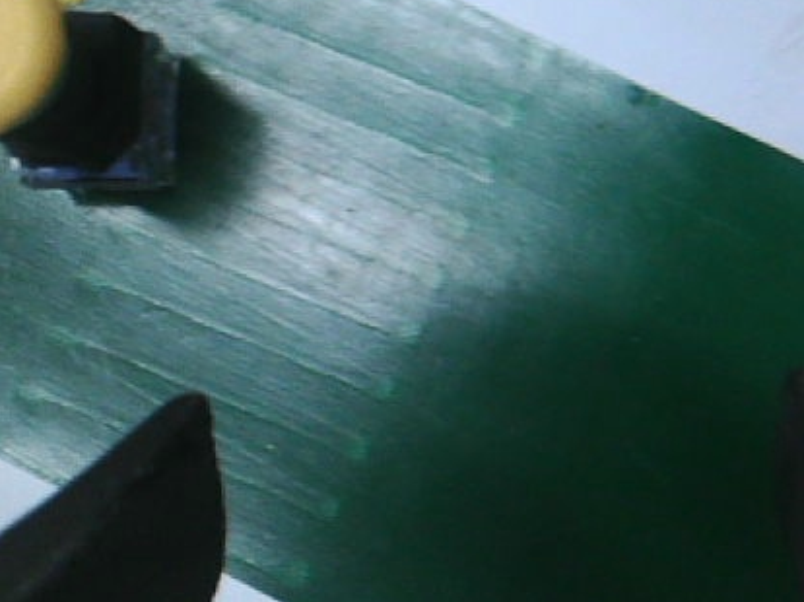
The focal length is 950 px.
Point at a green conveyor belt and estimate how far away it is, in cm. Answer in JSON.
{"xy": [492, 301], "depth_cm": 22.7}
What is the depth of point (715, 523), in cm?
22.2
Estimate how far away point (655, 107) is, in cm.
23.3
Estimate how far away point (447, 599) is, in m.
0.219
